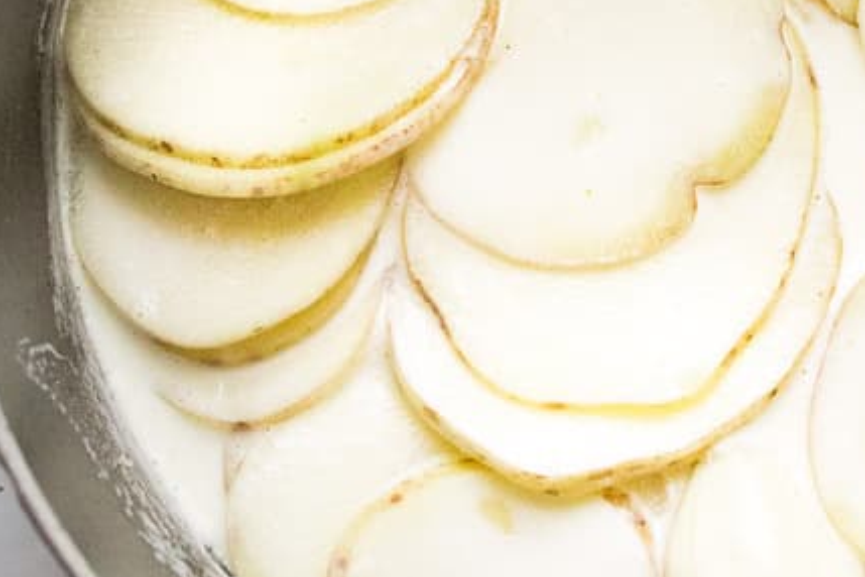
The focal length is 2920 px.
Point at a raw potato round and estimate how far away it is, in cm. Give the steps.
Pixel: (609, 430)
Opposite edges: (432, 422), (811, 339)
Size in the image = √((811 - 432)² + (422 - 339)²) = 388 px
Physical size ≈ 6.2 cm
Distance from the camera = focal length · physical size / size in the image = 2920 · 6.2 / 388 = 46.7 cm
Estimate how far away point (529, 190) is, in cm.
47.2
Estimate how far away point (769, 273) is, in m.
0.47
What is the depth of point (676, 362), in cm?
46.7
